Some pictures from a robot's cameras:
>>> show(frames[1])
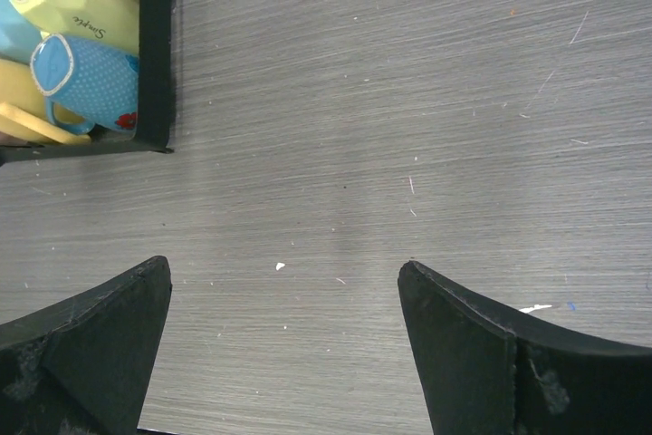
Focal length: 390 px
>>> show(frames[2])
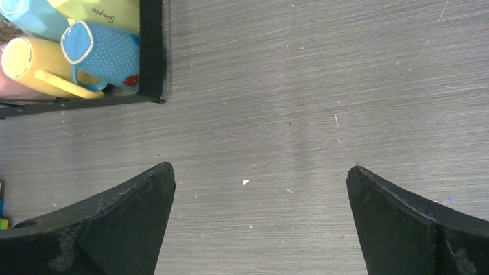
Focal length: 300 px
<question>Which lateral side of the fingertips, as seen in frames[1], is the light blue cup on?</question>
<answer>left</answer>
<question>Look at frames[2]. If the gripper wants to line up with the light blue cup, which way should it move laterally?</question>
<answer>left</answer>
